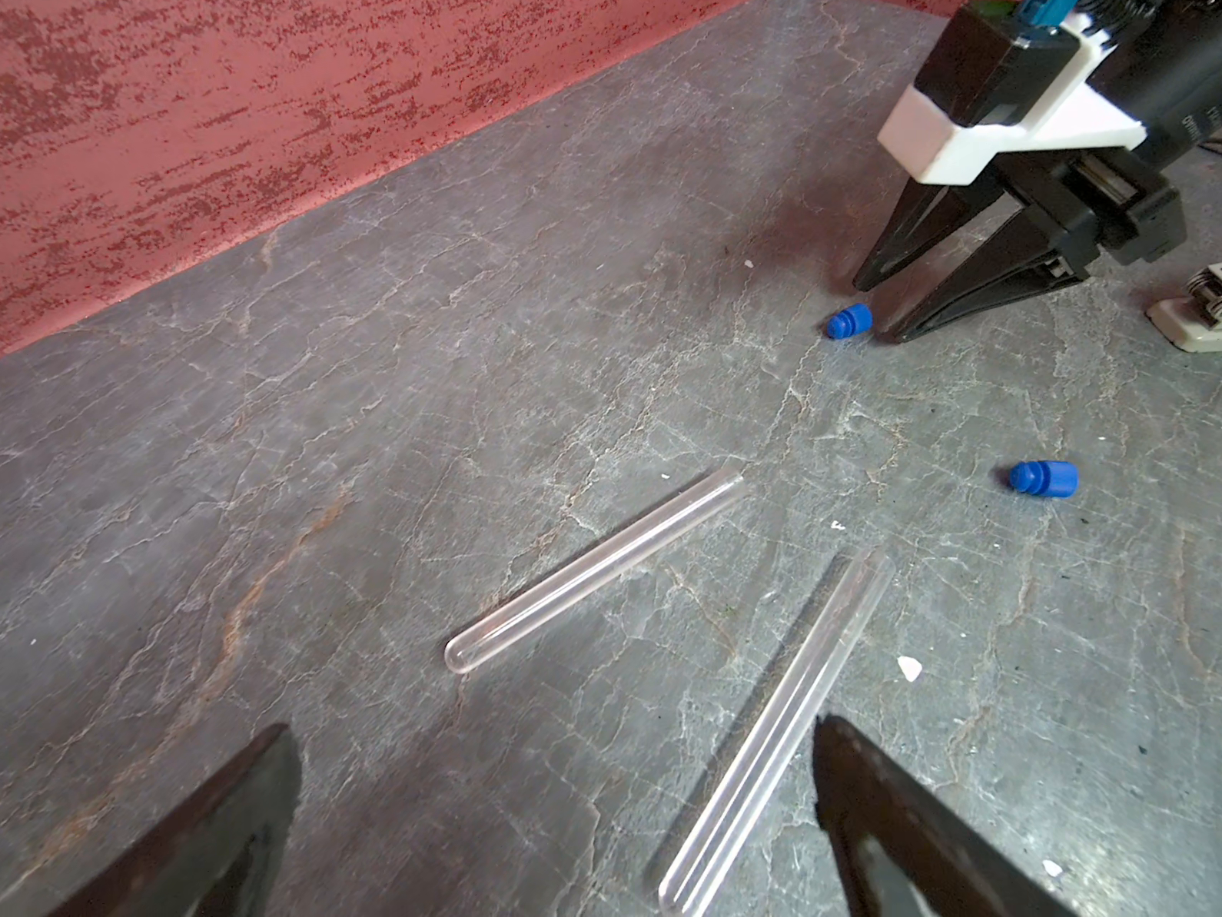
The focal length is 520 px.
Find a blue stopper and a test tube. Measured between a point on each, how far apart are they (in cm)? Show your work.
Blue stopper: pixel (1050, 480), depth ≈ 23.4 cm
Test tube: pixel (712, 492), depth ≈ 24.6 cm
Gap across the image ≈ 15.0 cm
Depth gap = 24.6 − 23.4 = 1.2 cm
Distance = √(gap across the image² + depth gap²) = √(15.0² + 1.2²) = 15.0 cm
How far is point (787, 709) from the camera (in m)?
0.197
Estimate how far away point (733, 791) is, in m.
0.186
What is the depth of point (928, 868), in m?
0.067
